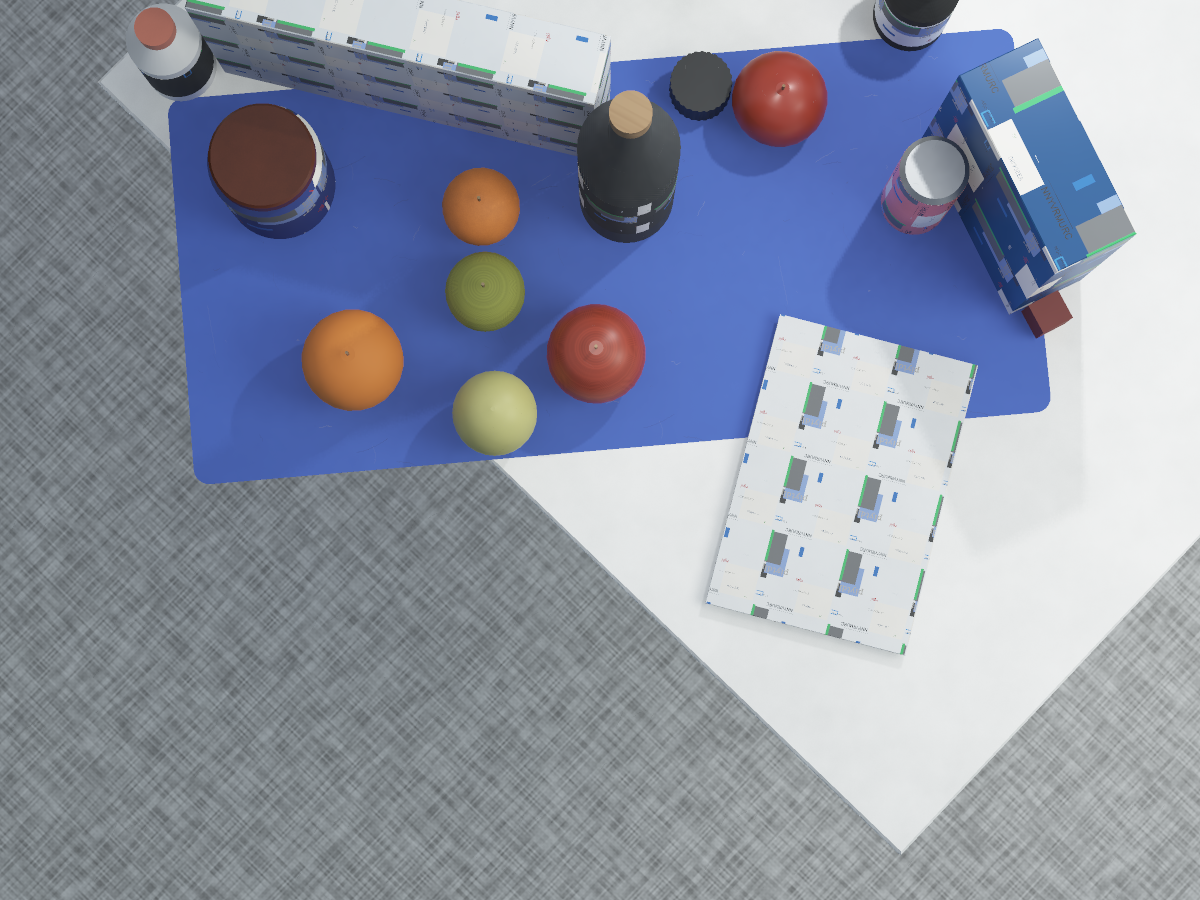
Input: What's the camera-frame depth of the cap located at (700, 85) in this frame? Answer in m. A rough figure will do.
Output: 2.0 m
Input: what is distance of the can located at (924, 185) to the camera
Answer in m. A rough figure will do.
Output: 1.9 m
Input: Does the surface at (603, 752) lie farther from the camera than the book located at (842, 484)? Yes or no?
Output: Yes
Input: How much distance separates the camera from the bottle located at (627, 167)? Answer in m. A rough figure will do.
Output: 1.8 m
